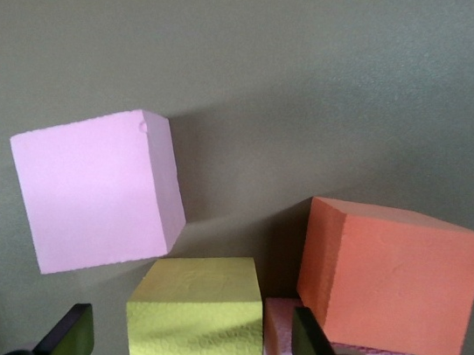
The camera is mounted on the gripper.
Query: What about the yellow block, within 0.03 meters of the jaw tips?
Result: Yes
